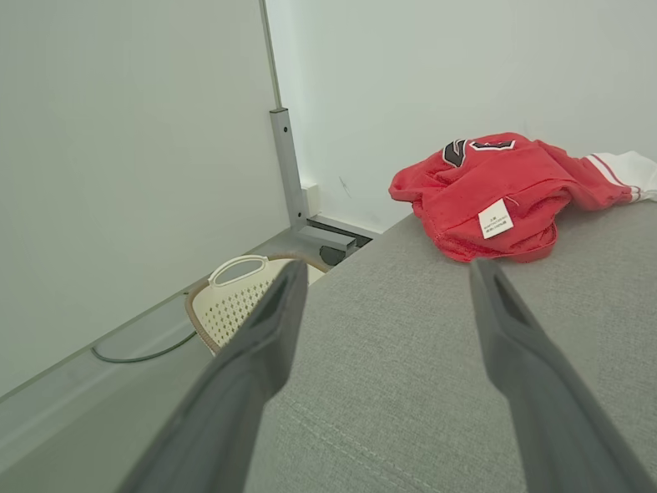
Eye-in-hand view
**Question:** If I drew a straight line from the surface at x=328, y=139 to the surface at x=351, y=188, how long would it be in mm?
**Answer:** ~136 mm

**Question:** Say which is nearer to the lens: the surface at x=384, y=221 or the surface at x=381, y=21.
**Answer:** the surface at x=381, y=21

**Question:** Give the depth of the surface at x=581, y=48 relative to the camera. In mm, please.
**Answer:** ~592 mm

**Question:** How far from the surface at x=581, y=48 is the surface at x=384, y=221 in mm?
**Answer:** ~549 mm

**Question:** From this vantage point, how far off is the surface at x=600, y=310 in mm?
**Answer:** ~271 mm

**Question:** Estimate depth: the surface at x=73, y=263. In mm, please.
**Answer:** ~709 mm

